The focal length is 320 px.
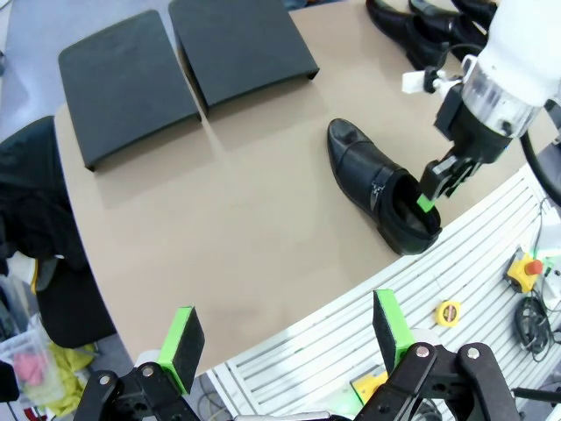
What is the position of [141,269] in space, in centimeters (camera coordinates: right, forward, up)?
(-22.5, 48.2, -8.8)

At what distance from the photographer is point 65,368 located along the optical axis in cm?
107.2

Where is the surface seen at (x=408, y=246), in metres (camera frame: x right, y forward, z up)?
(0.201, 0.473, -0.049)

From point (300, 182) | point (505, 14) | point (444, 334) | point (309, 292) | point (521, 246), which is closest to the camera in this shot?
point (505, 14)

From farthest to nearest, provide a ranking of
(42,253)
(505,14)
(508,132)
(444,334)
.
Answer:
(42,253), (444,334), (508,132), (505,14)

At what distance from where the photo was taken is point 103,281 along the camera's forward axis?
1.538 ft

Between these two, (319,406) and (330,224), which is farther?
(319,406)

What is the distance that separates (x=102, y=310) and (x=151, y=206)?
25.52 inches

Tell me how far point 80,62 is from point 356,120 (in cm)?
53.8

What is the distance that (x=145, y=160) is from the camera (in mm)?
530

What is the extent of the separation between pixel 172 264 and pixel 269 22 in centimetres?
46.8

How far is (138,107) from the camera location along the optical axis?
1.550ft

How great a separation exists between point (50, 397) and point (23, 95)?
180.6 centimetres

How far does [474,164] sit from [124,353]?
147.6 cm

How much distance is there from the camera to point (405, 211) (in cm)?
49.0

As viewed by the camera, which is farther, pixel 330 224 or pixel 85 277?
pixel 85 277

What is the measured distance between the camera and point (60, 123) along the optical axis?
530mm

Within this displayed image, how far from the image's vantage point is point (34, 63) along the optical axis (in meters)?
1.563

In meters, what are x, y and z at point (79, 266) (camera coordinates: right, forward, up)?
(-0.651, 0.886, -0.164)

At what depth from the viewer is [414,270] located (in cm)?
66.7

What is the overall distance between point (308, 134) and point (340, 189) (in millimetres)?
117

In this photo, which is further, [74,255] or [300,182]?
[74,255]

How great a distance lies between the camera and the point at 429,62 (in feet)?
1.957
